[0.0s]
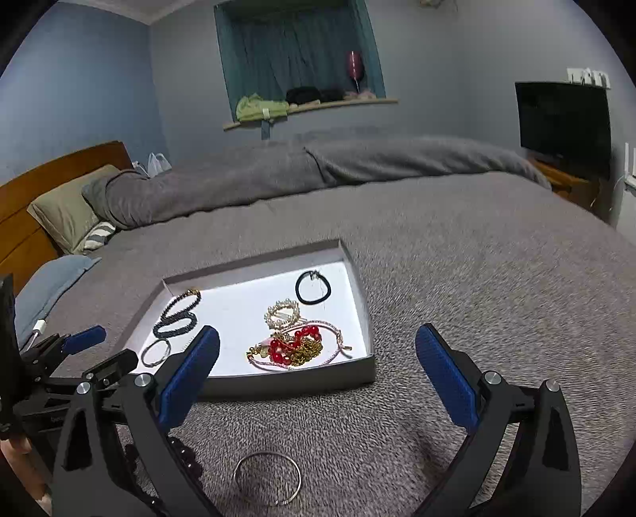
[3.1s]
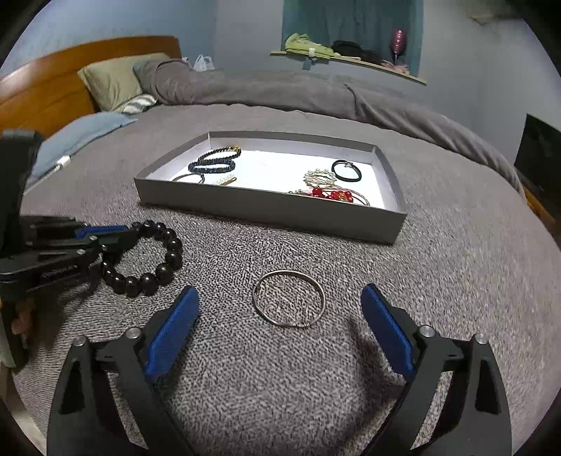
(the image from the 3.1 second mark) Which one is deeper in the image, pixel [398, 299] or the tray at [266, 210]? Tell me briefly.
the tray at [266, 210]

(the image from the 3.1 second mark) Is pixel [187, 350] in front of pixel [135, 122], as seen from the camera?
Yes

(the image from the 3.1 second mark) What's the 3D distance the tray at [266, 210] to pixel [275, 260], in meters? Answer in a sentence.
They're about 0.048 m apart.

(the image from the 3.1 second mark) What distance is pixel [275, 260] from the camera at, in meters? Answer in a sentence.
The depth is 0.165 m.

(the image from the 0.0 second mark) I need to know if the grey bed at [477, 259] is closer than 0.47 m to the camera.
Yes

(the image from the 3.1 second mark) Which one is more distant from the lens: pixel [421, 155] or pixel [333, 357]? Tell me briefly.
pixel [421, 155]

